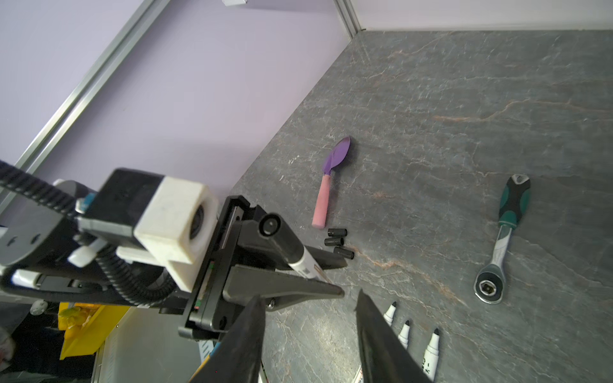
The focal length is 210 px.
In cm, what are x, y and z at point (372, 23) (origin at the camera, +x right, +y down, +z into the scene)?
(18.8, -44.4, 62.6)

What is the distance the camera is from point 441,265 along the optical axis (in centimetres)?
28.7

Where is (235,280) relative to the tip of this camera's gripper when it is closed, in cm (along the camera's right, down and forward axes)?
(-5.0, 0.9, 5.0)

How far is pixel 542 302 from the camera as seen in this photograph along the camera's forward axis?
22.4 centimetres

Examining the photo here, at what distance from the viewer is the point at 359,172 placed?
16.93 inches

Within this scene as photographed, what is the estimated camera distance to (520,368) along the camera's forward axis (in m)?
0.213

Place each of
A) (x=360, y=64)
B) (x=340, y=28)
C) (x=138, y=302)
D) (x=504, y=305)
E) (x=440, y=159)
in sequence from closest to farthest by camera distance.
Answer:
(x=138, y=302) → (x=504, y=305) → (x=440, y=159) → (x=360, y=64) → (x=340, y=28)

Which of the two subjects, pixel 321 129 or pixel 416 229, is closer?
pixel 416 229

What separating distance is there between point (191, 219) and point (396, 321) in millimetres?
300

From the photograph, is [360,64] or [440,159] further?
[360,64]

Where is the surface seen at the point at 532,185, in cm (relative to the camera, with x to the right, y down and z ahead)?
(28.2, -0.1, 26.9)

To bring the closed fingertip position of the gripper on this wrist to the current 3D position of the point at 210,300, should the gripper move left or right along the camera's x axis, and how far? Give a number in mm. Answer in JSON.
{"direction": "left", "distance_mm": 66}

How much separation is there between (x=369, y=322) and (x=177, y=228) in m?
0.085

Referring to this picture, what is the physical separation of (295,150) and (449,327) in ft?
1.511

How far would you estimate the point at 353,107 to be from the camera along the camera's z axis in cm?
52.7

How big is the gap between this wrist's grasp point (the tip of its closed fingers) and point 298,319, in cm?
31.7

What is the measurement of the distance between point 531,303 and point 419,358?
0.438 feet

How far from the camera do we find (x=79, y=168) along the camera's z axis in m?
0.509

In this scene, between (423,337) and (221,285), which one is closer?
(221,285)

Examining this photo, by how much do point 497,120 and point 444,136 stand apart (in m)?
0.070

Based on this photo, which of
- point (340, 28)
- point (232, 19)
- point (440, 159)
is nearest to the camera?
point (440, 159)

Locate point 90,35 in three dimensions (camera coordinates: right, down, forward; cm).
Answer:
(-42.9, -27.6, 42.1)

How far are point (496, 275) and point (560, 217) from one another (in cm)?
9.7

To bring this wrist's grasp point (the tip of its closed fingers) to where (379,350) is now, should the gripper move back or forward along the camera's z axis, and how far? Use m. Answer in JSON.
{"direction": "back", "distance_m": 0.026}

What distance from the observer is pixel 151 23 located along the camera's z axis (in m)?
0.442

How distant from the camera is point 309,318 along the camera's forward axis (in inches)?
14.04

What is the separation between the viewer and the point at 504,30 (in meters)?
0.407
